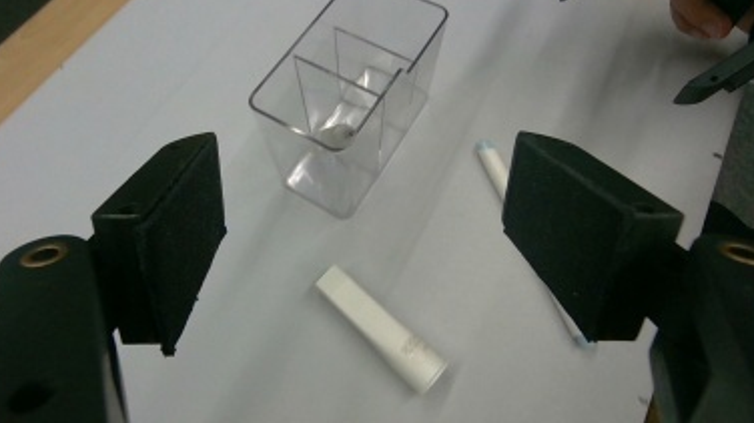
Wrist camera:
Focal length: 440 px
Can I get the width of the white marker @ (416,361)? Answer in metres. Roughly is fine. About 0.02m.
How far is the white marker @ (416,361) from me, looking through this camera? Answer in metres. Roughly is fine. It's about 0.25m away.
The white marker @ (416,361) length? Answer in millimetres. Probably 87mm.
